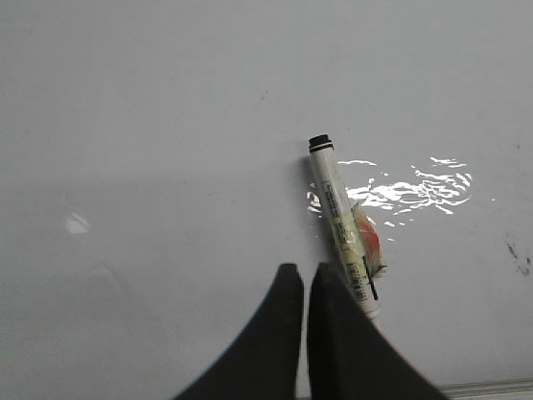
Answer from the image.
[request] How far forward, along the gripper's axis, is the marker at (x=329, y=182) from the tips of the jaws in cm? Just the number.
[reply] 17.6
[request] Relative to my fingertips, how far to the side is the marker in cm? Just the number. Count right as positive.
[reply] +1.7
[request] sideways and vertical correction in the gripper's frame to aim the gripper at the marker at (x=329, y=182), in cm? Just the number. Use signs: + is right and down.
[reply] [+1.7, +4.4]
